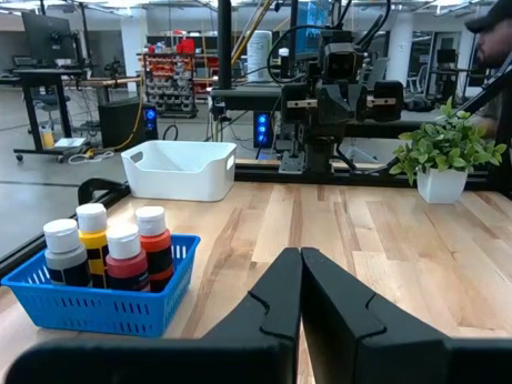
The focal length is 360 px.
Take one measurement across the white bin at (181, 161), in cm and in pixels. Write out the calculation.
Physical size ≈ 19.7 cm
Edge pixels: (125, 167), (234, 173)
Size in pixels = √((234 - 125)² + (173 - 167)²) = 109 px
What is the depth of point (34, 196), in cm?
305.5
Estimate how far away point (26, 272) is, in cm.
33.8
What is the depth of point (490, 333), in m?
0.337
